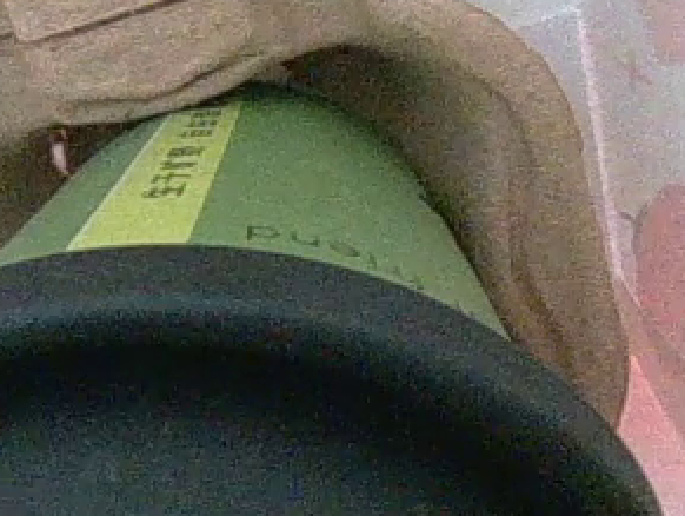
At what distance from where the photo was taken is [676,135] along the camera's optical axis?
0.647 ft

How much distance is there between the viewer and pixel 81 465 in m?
0.062

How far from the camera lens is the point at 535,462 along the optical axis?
74 millimetres

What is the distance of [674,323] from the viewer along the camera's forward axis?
0.214 meters

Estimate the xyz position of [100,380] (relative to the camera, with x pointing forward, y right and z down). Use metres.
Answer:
(0.068, -0.018, 0.009)

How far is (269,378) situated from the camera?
0.070 metres

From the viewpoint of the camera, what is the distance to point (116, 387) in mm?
67

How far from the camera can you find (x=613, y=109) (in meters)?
0.195

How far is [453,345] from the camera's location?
0.071 metres

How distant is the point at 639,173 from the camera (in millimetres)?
200
